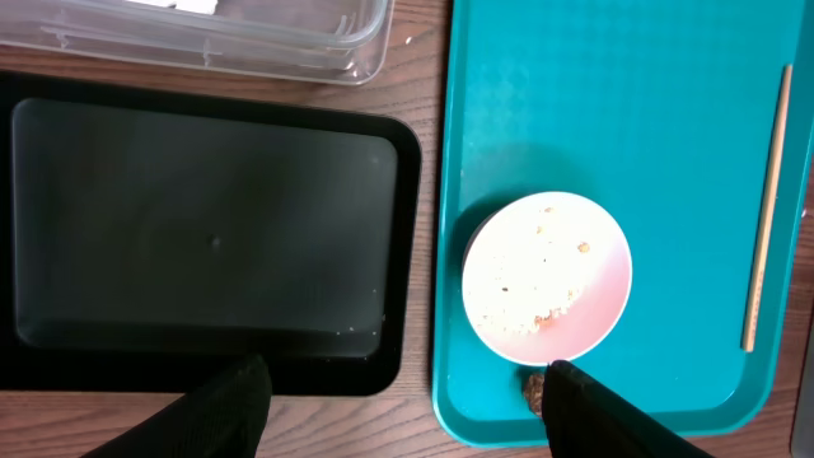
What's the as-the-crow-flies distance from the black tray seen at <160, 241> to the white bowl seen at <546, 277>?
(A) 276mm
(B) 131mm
(A)
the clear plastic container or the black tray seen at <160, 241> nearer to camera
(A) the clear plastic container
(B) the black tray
(A)
